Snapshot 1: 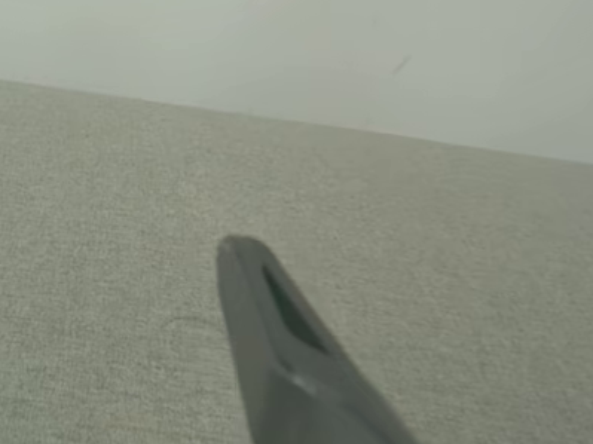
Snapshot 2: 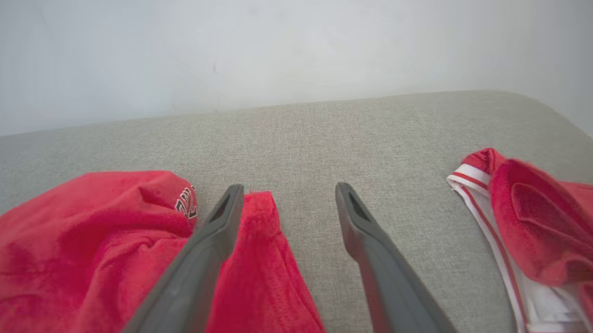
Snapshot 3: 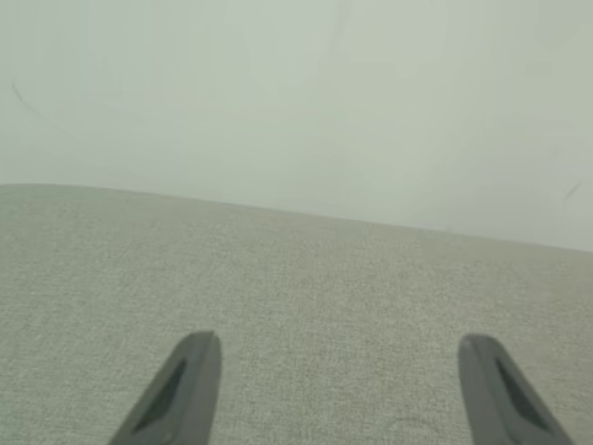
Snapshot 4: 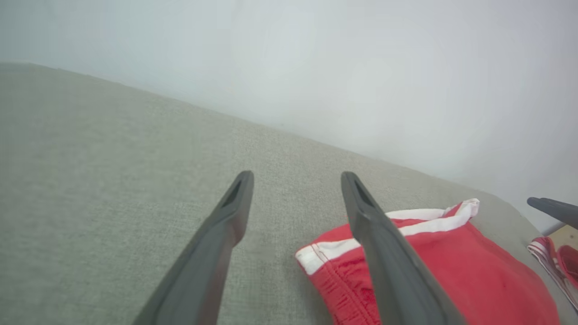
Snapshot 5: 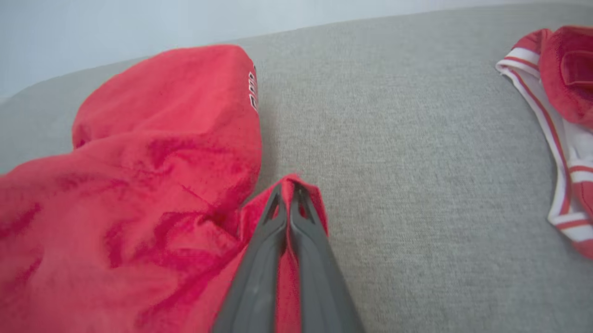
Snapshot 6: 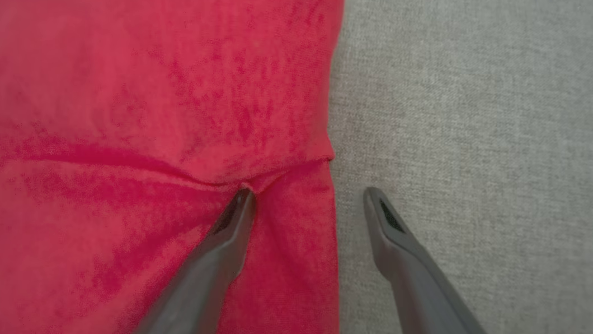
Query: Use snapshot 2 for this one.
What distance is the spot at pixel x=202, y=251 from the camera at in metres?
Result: Around 0.072 m.
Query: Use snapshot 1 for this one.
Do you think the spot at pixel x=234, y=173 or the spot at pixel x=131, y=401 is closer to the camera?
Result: The spot at pixel x=131, y=401.
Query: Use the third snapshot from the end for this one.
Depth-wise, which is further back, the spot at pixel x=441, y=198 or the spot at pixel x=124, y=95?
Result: The spot at pixel x=441, y=198.
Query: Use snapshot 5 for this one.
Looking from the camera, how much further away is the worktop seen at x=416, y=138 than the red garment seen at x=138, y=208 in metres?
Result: Around 0.040 m.
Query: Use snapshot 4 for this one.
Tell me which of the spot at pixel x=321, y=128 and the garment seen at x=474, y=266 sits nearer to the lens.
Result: The garment seen at x=474, y=266.
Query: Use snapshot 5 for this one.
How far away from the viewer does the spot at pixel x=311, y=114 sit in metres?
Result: Around 0.197 m.
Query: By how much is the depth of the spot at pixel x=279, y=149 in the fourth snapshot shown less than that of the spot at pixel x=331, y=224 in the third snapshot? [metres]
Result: 0.149 m.
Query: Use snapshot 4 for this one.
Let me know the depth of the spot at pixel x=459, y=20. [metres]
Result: Around 0.413 m.
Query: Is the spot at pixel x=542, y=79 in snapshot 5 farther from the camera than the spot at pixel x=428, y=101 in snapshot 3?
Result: No.
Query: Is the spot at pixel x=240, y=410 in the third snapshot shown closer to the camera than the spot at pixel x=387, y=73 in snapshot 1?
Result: Yes.
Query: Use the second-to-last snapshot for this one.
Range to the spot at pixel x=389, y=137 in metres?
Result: Around 0.173 m.
